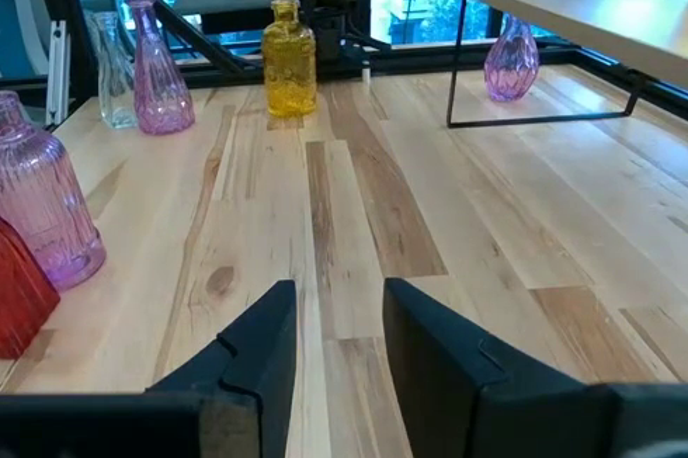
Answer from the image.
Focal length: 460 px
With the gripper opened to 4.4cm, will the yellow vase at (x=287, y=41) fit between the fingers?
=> No.
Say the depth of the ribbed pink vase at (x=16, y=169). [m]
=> 0.27m.
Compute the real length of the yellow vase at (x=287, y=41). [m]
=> 0.13m.
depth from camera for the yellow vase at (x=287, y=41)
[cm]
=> 52cm.
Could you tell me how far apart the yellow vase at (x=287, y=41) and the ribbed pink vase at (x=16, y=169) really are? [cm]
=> 34cm.
